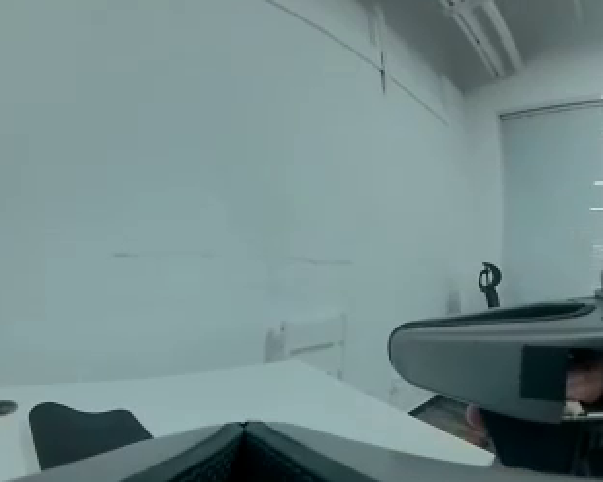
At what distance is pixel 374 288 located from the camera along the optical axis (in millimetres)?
1440

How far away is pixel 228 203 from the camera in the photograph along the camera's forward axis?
0.936 m

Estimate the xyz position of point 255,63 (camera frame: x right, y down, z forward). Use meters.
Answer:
(-0.145, -0.672, 1.034)

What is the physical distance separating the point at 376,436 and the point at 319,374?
30.8 cm

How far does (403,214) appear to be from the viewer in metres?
1.634

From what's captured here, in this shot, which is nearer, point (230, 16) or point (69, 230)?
point (69, 230)

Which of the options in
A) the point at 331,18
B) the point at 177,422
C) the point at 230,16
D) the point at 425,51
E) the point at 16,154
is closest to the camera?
the point at 177,422

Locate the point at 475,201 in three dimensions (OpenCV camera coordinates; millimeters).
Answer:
(1411, -343, 2331)

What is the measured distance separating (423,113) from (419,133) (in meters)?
0.179

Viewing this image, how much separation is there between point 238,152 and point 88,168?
47.9 cm

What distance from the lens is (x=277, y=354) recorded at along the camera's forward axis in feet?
3.374

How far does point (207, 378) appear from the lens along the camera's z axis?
666mm

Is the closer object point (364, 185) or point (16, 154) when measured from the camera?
point (16, 154)

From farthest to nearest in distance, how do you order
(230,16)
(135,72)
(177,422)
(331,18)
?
(331,18)
(230,16)
(135,72)
(177,422)

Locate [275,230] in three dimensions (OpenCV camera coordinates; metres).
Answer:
(-0.092, -0.039, 1.056)

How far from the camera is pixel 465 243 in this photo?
2.280 m

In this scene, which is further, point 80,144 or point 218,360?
point 218,360

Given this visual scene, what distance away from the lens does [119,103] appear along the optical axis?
70.9 centimetres

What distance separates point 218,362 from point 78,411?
52.6cm

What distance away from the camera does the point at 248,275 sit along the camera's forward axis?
97.2cm

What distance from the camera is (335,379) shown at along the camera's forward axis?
0.731m

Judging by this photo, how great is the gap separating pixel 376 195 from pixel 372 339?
2.316ft

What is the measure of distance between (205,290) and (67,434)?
58.8cm
